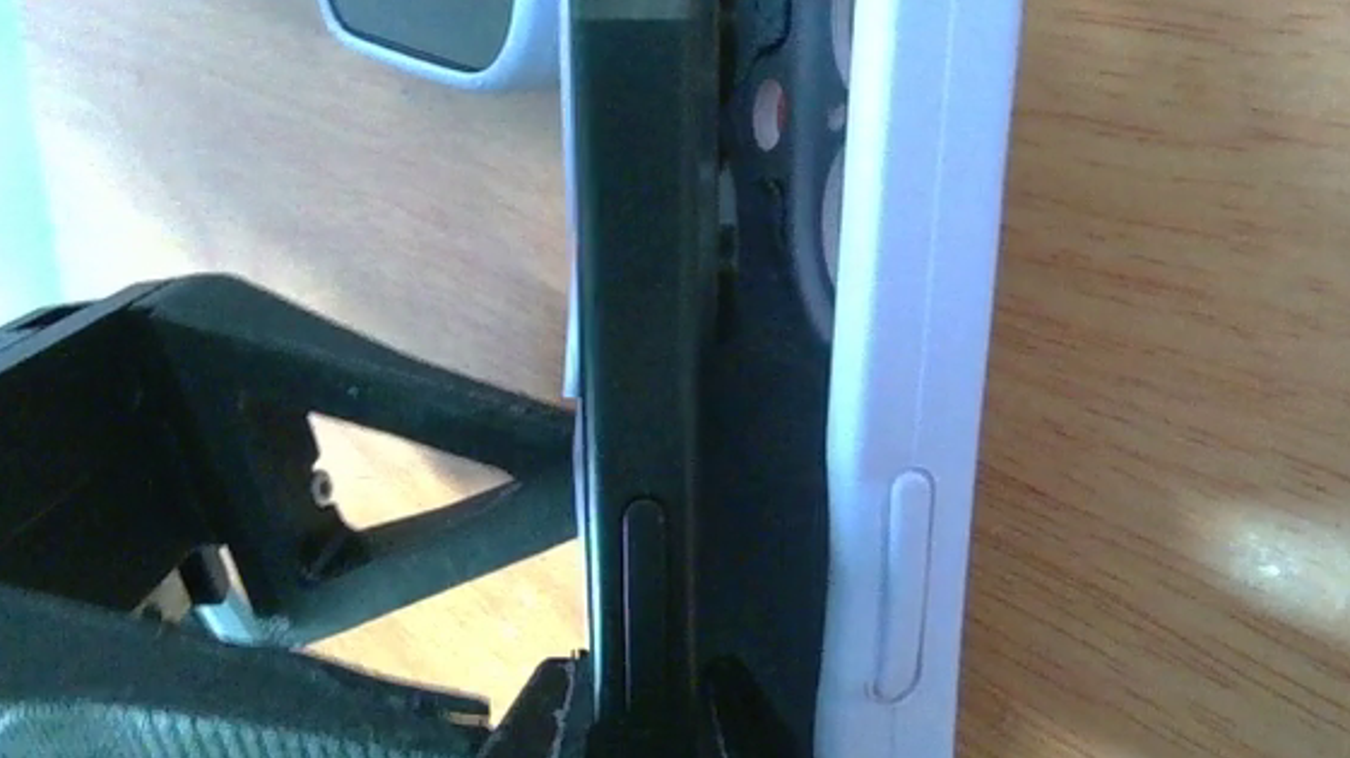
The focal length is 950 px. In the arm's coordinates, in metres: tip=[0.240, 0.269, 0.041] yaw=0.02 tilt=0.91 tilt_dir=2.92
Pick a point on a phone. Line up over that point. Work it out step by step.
Phone: pixel (638, 162)
Where the gripper would land: (641, 706)
Gap right in the image ≈ 0.019 m
Gap up in the image ≈ 0.055 m
Image right, in the arm's axes = (cos(yaw), sin(yaw)) = (cos(0.02), sin(0.02)) = (1.000, 0.020)
Image up, in the arm's axes = (-sin(yaw), cos(yaw)) = (-0.020, 1.000)
Move = gap right × image right + gap up × image up = 0.019 × (1.000, 0.020) + 0.055 × (-0.020, 1.000) = (0.018, 0.055) m
New position = tip + move = (0.240, 0.269) + (0.018, 0.055) = (0.258, 0.324) m
Distance to move = √(0.018² + 0.055²) = 0.058 m
Lined up to begin with (within 0.02 m)? 0.058 ≥ 0.02, so no
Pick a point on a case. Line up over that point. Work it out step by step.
Case: pixel (932, 234)
Where the gripper would land: (641, 706)
Gap right in the image ≈ 0.024 m
Gap up in the image ≈ 0.050 m
Image right, in the arm's axes = (cos(yaw), sin(yaw)) = (cos(0.02), sin(0.02)) = (1.000, 0.020)
Image up, in the arm's axes = (-sin(yaw), cos(yaw)) = (-0.020, 1.000)
Move = gap right × image right + gap up × image up = 0.024 × (1.000, 0.020) + 0.050 × (-0.020, 1.000) = (0.023, 0.050) m
New position = tip + move = (0.240, 0.269) + (0.023, 0.050) = (0.263, 0.319) m
Distance to move = √(0.023² + 0.050²) = 0.055 m
Lined up to begin with (within 0.02 m)? 0.055 ≥ 0.02, so no
